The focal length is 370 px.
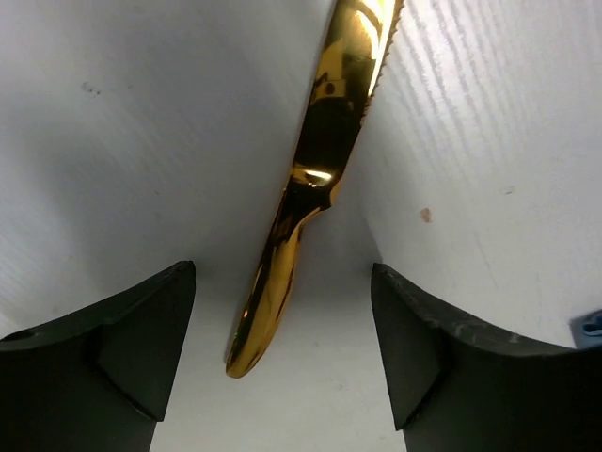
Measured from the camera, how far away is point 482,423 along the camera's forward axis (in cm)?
6.4

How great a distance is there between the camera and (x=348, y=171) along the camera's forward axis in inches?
4.97

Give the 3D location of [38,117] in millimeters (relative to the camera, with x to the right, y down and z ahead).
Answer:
(-84, -37, 119)

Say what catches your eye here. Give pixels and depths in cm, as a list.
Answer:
- gold knife (310, 179): 12.4 cm

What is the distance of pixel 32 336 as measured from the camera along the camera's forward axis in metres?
0.074

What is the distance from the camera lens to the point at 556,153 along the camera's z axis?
0.395ft

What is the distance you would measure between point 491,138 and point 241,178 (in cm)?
8.4

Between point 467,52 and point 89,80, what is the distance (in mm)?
113

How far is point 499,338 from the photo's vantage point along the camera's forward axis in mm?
74

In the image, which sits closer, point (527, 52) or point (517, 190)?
point (527, 52)

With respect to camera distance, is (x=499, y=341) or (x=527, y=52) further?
(x=527, y=52)

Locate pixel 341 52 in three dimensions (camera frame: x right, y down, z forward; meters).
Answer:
(0.014, -0.050, 0.104)

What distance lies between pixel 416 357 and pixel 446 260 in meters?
0.062

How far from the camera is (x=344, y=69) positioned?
106 millimetres

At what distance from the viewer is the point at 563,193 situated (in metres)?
0.128

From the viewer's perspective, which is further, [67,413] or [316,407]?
[316,407]

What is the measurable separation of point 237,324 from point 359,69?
115 millimetres

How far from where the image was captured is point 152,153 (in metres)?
0.125
